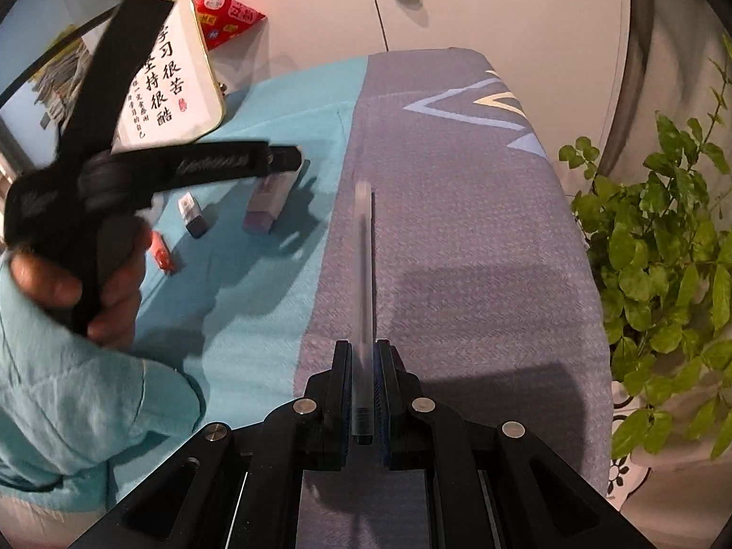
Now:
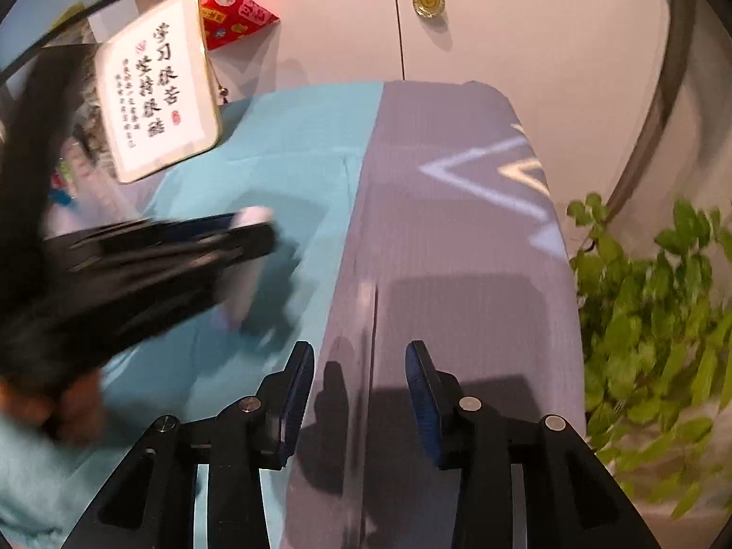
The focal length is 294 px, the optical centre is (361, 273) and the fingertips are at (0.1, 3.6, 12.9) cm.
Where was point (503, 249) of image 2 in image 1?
[486, 154]
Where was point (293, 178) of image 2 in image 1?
[294, 131]
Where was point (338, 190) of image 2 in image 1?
[334, 132]
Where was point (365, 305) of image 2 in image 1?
[362, 197]
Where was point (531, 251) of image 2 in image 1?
[512, 153]
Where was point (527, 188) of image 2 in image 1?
[503, 111]
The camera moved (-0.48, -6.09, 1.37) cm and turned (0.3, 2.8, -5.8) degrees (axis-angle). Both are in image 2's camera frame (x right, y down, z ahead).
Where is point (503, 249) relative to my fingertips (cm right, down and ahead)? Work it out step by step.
In image 1: (486, 154)
Lens distortion: too large to triangulate
Estimated depth: about 17.6 cm
Right of the camera: about 9.4 cm
Down from the camera: about -1.5 cm
Offset = (right, down, depth) - fingertips = (9.4, -1.5, 17.6) - (0.1, 3.6, 12.9) = (9.3, -5.1, 4.7) cm
Would closing now pinch that exact spot? no
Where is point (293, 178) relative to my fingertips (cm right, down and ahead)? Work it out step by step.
In image 1: (294, 131)
Lens distortion: too large to triangulate
Estimated depth: about 24.3 cm
Right of the camera: about -5.9 cm
Down from the camera: about -8.3 cm
Offset = (right, down, depth) - fingertips = (-5.9, -8.3, 24.3) - (0.1, 3.6, 12.9) = (-6.0, -11.9, 11.4) cm
Would closing now pinch that exact spot? no
